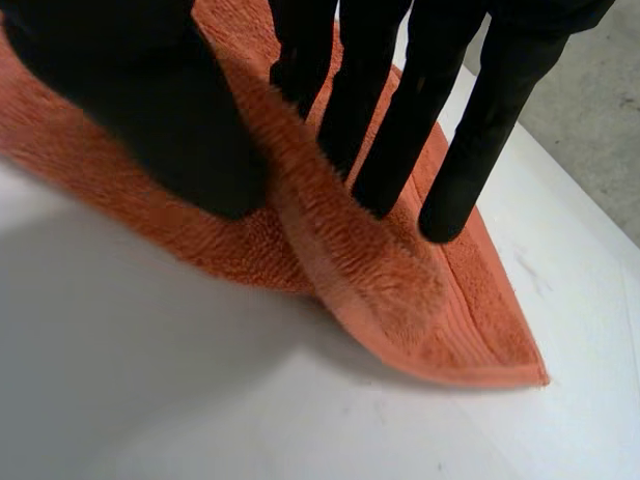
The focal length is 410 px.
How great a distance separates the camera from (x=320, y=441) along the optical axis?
12.2 centimetres

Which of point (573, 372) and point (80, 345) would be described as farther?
point (573, 372)

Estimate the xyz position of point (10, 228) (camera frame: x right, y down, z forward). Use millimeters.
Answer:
(-80, -3, 104)

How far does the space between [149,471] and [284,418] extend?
3.9 centimetres

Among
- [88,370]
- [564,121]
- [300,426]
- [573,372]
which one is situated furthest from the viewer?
[564,121]

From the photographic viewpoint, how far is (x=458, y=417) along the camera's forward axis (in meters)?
0.163

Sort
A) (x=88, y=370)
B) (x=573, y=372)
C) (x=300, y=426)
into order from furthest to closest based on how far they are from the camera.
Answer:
(x=573, y=372), (x=300, y=426), (x=88, y=370)

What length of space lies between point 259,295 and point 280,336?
0.015 m

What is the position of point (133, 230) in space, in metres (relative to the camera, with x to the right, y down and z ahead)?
(-0.057, -0.003, 0.123)

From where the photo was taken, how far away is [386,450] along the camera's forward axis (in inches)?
5.30

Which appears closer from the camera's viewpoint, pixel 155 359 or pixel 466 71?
pixel 155 359

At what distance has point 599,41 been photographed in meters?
0.521

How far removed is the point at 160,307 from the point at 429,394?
108 millimetres

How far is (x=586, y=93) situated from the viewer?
1.798 feet

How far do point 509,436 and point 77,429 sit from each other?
0.540ft

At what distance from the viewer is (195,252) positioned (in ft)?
0.425

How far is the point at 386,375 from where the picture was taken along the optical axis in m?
0.153

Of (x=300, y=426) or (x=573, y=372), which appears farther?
(x=573, y=372)

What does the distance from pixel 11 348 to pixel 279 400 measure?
0.070 m

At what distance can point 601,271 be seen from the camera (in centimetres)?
39.2

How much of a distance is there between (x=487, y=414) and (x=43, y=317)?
0.548 feet

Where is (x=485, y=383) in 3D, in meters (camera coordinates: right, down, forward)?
(0.073, 0.063, 0.181)

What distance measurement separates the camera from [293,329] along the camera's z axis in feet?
0.457
